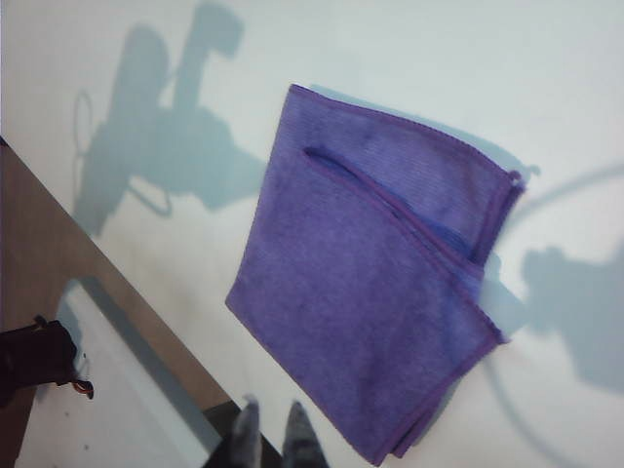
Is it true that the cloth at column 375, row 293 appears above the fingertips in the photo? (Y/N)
Y.
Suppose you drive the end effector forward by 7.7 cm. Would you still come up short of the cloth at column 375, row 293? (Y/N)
Y.
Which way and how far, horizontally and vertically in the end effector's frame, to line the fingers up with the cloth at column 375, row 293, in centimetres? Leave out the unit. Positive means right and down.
+3.8, +7.1
